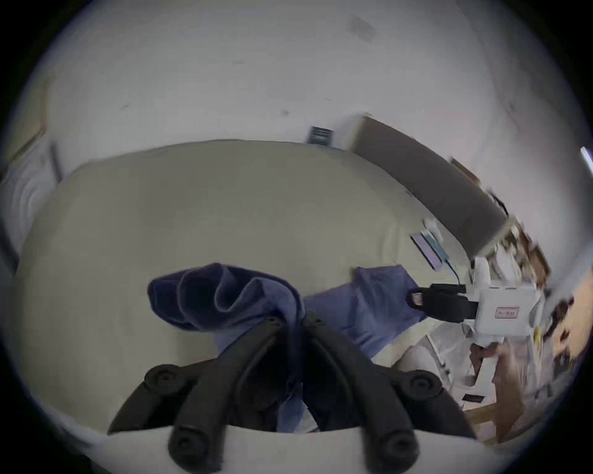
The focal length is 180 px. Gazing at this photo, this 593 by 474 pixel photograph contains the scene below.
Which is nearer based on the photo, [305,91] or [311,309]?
[311,309]

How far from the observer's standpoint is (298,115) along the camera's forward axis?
0.951 meters

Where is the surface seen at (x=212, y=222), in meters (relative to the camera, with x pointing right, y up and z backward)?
(-0.209, 0.038, -0.402)

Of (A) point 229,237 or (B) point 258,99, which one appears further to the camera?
(B) point 258,99

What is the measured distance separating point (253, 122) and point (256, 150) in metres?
0.271

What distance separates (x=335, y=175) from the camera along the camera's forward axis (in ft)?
2.508

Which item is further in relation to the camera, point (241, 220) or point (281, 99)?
point (281, 99)

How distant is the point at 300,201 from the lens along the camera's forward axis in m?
0.549

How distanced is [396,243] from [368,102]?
118.9 cm

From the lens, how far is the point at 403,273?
41.1cm

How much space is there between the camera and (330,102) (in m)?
0.946

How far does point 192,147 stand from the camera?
0.719 meters

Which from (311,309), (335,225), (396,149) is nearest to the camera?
(311,309)

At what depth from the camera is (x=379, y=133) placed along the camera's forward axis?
37.32 inches

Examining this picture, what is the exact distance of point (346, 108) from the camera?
101.4cm

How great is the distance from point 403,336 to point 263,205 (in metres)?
0.498

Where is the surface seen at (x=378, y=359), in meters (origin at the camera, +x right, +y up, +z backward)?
(0.163, -0.244, -0.272)

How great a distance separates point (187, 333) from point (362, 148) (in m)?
1.352

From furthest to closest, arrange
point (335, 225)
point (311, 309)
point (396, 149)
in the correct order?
point (396, 149) → point (335, 225) → point (311, 309)

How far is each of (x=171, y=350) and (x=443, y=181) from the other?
3.726 ft

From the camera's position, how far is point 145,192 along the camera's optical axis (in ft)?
1.353

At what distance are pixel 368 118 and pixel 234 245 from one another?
125.8 centimetres

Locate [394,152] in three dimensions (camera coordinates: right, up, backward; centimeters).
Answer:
(59.4, 51.6, -87.9)
